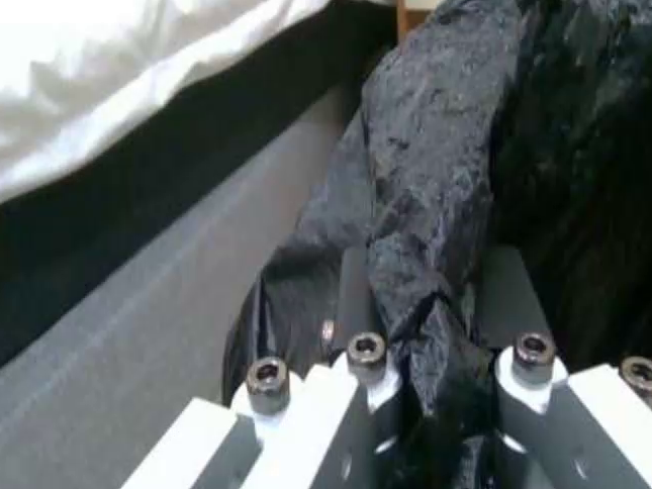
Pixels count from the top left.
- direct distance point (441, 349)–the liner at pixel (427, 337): 0.4 centimetres
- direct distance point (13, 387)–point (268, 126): 37.8 centimetres
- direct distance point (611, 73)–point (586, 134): 1.7 centimetres
